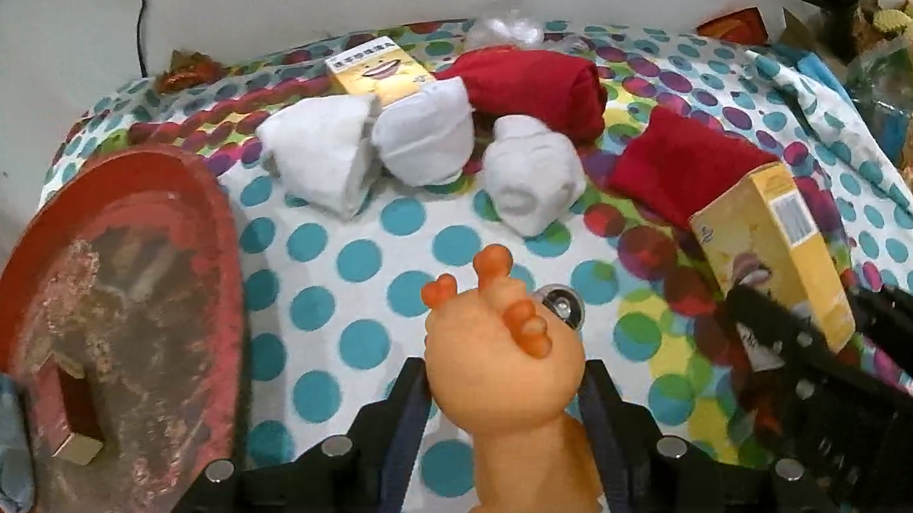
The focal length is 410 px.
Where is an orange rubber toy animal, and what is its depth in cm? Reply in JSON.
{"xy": [511, 372], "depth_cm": 9.5}
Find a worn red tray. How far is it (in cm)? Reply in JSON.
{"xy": [224, 225], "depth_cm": 16.3}
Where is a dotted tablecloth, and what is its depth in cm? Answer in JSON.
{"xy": [324, 305], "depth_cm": 18.6}
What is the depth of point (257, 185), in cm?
22.4
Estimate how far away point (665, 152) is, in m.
0.219
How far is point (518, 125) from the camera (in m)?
0.215
